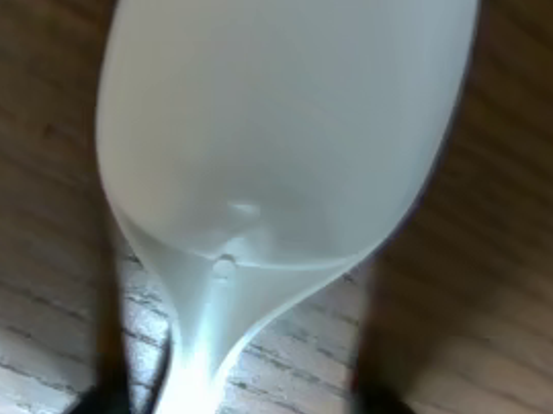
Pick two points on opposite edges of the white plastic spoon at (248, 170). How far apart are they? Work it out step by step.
True size ~ 3.7 cm
Edges: (98, 140), (411, 203)
Size in the image = sqrt((411 - 98)**2 + (203 - 140)**2) = 319 px
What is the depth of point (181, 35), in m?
0.068
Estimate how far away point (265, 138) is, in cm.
7.2
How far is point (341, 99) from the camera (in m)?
0.071
